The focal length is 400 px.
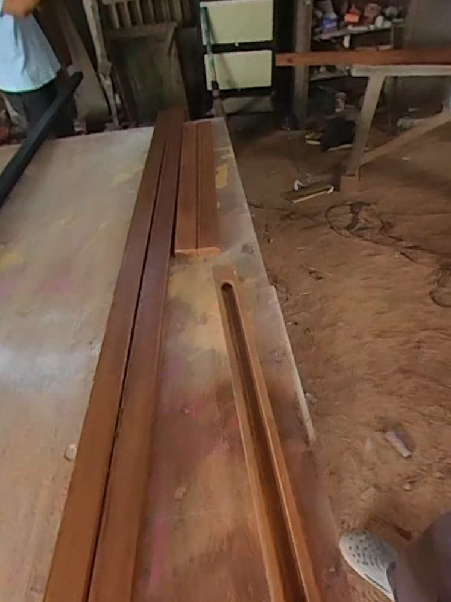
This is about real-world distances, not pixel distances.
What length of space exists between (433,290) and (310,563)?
63.26 inches

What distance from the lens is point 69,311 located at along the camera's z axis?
3.349 ft

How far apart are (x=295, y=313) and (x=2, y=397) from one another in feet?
4.39

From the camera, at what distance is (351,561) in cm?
117.2

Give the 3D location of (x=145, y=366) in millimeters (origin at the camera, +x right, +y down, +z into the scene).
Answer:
(-171, 139, 859)

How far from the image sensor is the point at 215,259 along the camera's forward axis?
1121 mm

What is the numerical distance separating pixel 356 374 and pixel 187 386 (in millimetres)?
1048

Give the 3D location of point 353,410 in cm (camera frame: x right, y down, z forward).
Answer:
(49.2, 42.2, 156.2)

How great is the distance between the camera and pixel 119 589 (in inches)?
22.48

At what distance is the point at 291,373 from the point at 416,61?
2.15 meters

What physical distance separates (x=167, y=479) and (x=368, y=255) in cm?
174.0

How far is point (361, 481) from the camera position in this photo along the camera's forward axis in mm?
1373

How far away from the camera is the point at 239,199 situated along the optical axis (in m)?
1.33

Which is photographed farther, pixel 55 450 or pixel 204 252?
pixel 204 252

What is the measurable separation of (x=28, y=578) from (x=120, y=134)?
163.4 cm

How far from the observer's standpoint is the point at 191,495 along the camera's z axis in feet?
2.25

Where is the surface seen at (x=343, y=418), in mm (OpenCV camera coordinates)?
(448, 446, 1537)

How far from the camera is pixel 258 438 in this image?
714 millimetres

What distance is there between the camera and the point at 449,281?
192.3 cm

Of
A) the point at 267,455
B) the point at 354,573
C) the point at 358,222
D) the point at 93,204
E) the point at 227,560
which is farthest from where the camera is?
the point at 358,222

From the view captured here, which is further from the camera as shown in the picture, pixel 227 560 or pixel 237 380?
pixel 237 380

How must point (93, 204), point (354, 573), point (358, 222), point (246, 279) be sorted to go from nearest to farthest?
point (246, 279)
point (354, 573)
point (93, 204)
point (358, 222)

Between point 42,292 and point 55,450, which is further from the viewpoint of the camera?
point 42,292
